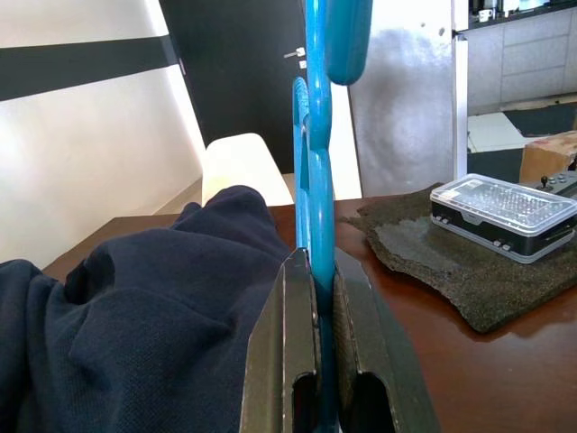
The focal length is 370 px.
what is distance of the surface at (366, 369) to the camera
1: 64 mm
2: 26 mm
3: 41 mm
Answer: 1
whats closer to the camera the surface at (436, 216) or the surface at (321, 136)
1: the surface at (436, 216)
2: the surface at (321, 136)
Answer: 2
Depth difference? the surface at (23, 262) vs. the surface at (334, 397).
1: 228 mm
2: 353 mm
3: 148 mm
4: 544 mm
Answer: 3
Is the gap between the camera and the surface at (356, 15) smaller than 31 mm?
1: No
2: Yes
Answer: 1
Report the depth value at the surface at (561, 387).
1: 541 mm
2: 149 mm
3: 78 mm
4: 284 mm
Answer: 4
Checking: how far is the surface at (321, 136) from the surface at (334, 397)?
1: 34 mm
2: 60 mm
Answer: 2
